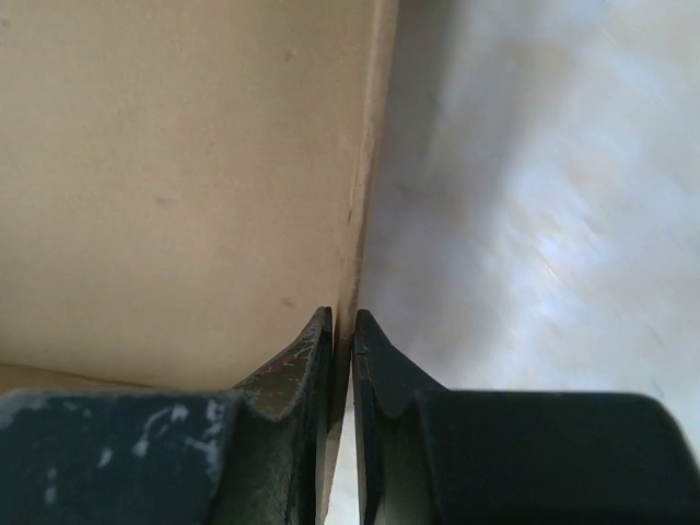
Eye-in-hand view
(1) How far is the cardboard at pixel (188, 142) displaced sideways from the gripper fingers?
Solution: 2.3 inches to the left.
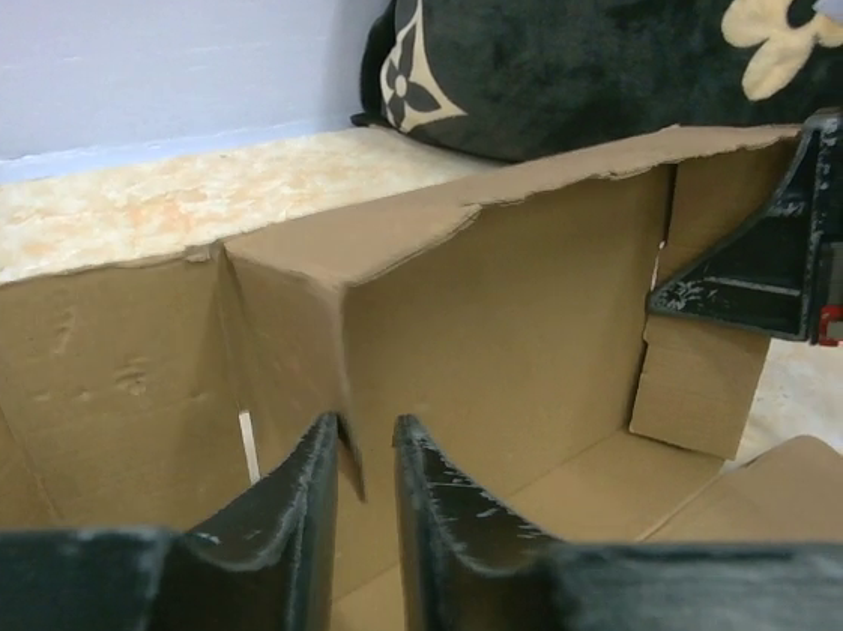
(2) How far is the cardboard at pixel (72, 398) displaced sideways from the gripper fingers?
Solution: 3.6 inches to the left.
